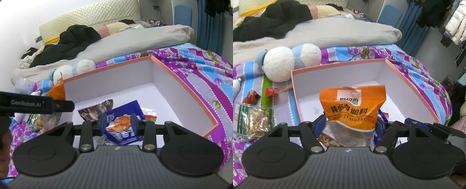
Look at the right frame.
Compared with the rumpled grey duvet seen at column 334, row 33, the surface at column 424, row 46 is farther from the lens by 1162 millimeters.
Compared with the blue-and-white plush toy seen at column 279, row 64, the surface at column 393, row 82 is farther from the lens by 91 millimeters.
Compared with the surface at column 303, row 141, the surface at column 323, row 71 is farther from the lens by 228 millimeters.
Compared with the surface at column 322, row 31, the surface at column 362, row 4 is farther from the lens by 992 millimeters.
